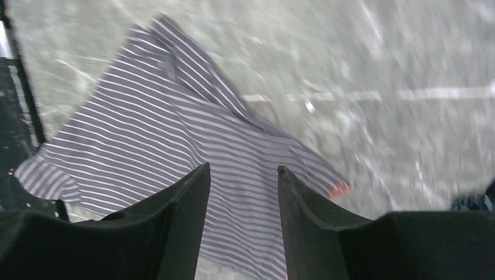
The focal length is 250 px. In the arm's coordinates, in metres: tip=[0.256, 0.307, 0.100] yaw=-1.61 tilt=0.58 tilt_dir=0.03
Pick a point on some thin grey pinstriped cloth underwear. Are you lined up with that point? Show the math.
Thin grey pinstriped cloth underwear: pixel (164, 121)
Going straight down, the gripper lands at: (250, 131)
Gap right in the picture ≈ -0.081 m
Gap up in the picture ≈ 0.009 m
Picture right, in the arm's axes = (cos(yaw), sin(yaw)) = (cos(-1.61), sin(-1.61)) = (-0.039, -0.999)
Picture up, in the arm's axes = (-sin(yaw), cos(yaw)) = (0.999, -0.039)
Move = gap right · picture right + gap up · picture up = -0.081 · (-0.039, -0.999) + 0.009 · (0.999, -0.039) = (0.012, 0.081) m
Goal = tip + move = (0.256, 0.307) + (0.012, 0.081) = (0.268, 0.388) m
Distance to move = √(0.012² + 0.081²) = 0.082 m
Lined up (within 0.02 m)? 0.082 ≥ 0.02, so no
